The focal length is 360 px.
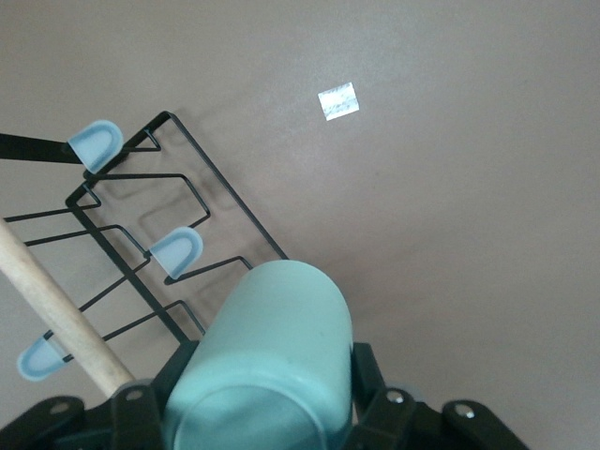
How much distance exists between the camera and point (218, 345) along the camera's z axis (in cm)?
12.1

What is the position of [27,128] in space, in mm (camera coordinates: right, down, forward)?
(-259, -92, 339)

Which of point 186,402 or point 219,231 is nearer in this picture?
point 186,402

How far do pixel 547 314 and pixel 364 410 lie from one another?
280 millimetres

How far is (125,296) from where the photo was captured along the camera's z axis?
0.354m

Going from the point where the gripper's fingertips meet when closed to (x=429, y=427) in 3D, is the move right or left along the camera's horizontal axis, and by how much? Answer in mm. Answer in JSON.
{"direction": "right", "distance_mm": 48}

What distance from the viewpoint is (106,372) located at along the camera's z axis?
0.579 feet

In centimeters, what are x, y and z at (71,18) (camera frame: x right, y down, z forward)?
(-20.6, -18.6, 32.1)

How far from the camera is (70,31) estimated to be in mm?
323

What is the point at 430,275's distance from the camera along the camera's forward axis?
32.4 centimetres

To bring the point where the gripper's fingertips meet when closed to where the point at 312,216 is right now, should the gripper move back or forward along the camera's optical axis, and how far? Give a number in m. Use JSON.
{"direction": "forward", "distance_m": 0.163}

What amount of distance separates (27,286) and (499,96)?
1.147ft

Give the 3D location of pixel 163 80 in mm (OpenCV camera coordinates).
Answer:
(-124, -131, 322)

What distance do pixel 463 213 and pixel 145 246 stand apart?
29.3cm

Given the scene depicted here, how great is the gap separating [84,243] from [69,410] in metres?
0.289

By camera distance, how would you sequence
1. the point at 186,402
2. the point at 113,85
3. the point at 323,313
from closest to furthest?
the point at 186,402
the point at 323,313
the point at 113,85

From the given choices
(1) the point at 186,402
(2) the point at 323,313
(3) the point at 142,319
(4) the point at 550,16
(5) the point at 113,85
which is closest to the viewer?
(1) the point at 186,402

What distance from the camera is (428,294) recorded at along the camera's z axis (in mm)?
327

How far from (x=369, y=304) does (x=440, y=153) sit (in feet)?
0.483

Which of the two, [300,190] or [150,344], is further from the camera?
[150,344]

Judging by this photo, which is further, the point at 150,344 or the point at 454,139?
the point at 150,344

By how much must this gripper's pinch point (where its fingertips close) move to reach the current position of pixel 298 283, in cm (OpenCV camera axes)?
(0.9, -3.4, 0.2)

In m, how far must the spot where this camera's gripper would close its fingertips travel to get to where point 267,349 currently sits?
0.049

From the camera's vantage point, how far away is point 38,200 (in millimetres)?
348

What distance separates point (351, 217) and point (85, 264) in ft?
0.858

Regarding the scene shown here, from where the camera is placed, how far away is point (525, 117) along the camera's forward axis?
300 millimetres

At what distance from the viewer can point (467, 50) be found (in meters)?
0.297
